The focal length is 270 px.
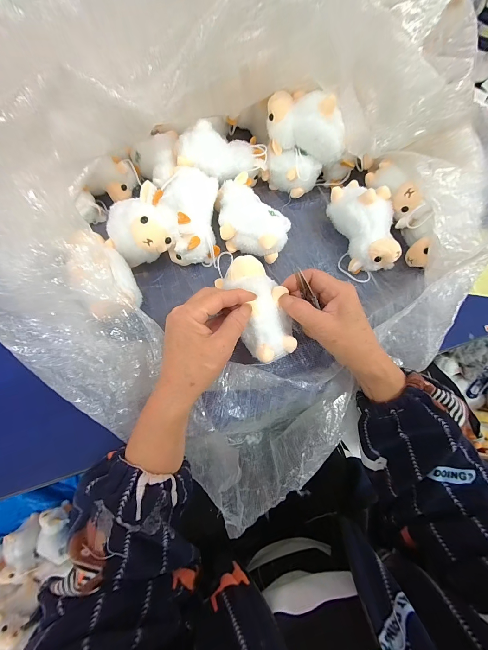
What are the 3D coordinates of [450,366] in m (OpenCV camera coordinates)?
(0.473, 0.094, 0.622)

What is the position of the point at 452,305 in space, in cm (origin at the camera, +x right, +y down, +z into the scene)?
(23.0, -2.1, 29.9)

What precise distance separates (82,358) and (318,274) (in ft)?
0.79

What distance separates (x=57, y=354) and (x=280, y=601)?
295 millimetres

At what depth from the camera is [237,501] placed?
26.9 centimetres

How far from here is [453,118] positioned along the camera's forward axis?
1.050ft

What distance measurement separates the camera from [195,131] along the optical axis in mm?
344

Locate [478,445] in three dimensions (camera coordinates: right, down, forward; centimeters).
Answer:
(49.4, 25.5, 57.3)

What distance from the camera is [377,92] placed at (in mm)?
320

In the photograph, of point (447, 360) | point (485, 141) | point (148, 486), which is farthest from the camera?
point (447, 360)

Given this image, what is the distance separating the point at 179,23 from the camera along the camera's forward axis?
0.872 ft

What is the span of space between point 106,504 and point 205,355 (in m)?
0.13

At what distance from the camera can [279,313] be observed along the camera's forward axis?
283mm

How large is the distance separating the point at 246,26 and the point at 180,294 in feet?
0.88

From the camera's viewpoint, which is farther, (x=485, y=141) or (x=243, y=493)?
(x=485, y=141)

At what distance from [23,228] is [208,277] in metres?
0.20

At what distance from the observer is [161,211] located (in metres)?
0.29

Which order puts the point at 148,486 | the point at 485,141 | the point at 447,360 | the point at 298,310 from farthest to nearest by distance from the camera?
the point at 447,360 → the point at 485,141 → the point at 298,310 → the point at 148,486

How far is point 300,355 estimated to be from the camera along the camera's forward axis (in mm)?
324

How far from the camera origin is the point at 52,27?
0.693 ft

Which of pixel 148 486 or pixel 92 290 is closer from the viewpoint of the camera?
pixel 148 486

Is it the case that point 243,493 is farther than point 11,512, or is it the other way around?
point 11,512

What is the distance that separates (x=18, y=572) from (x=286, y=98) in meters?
0.97
